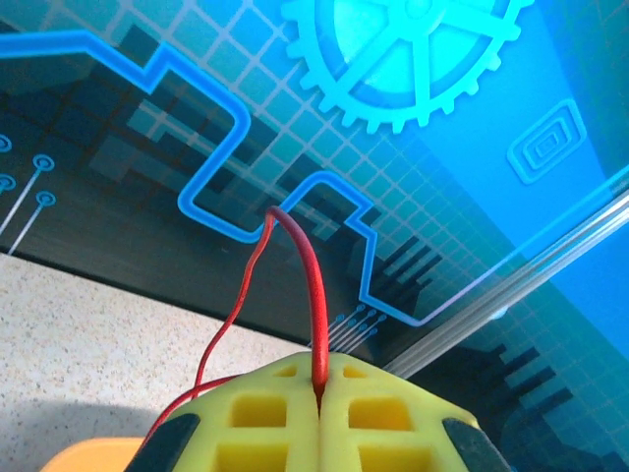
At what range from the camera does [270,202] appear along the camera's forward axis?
49.6cm

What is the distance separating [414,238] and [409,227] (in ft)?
0.097

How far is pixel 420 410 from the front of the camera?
0.215 ft

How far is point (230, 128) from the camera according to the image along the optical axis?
416 mm

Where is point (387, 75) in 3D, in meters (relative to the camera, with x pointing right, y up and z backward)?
(0.083, 0.182, -0.433)

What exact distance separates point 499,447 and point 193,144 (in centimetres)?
76.1

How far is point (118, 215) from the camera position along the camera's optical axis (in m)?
0.439

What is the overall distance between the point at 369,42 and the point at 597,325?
657mm

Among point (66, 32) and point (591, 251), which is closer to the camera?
point (66, 32)

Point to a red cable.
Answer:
(314, 295)

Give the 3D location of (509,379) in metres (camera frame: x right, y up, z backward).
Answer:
(0.388, -0.285, -0.754)

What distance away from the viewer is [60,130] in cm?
36.2

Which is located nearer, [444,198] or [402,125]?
[402,125]

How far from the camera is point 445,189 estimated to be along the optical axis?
1.912 ft

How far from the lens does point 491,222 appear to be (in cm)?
67.1

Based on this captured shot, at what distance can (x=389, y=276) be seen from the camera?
685 millimetres

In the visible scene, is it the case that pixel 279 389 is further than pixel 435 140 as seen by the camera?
No

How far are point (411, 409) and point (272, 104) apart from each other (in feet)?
1.288
